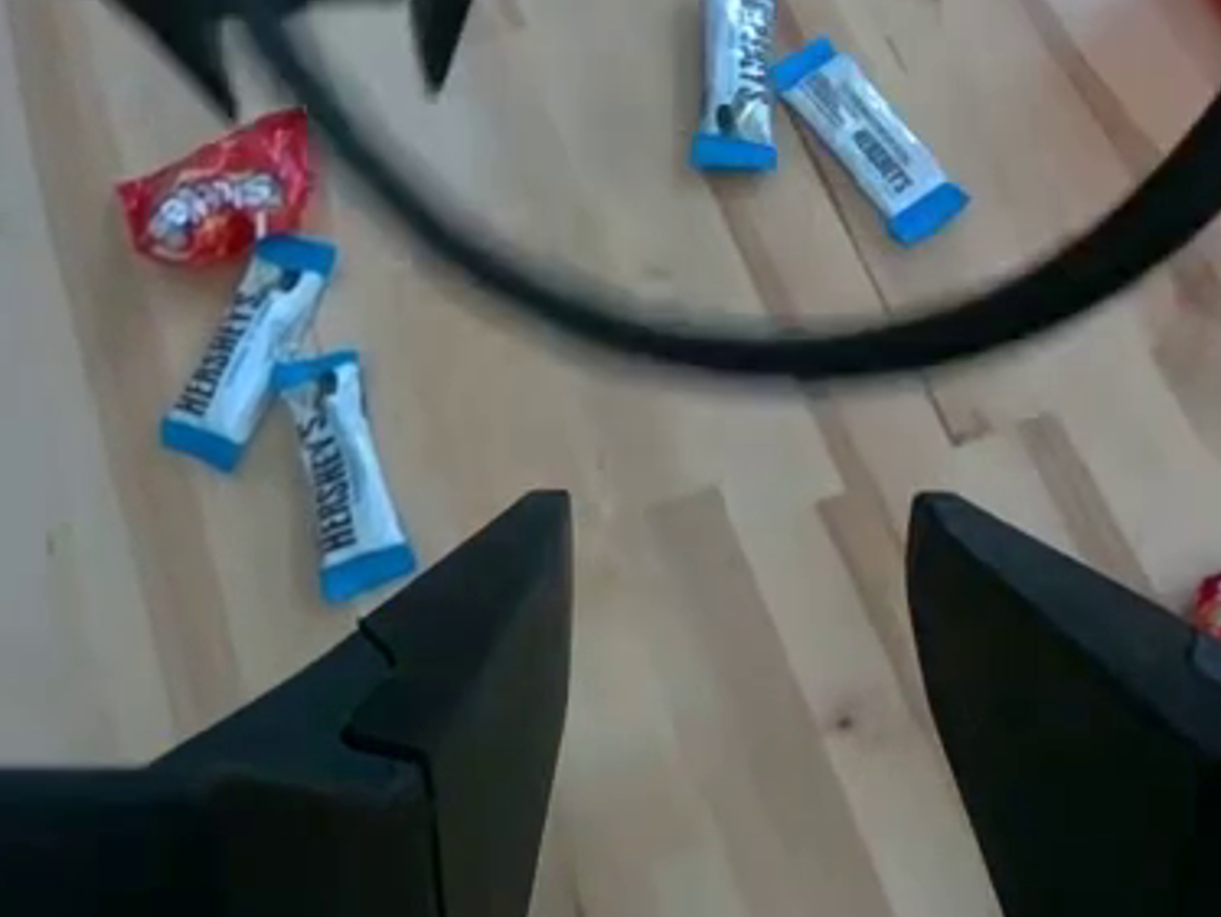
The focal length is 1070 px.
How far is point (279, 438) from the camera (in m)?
0.394
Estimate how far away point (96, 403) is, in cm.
39.8
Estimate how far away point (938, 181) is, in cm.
42.5
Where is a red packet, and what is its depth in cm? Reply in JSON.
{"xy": [226, 197], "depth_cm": 41.1}
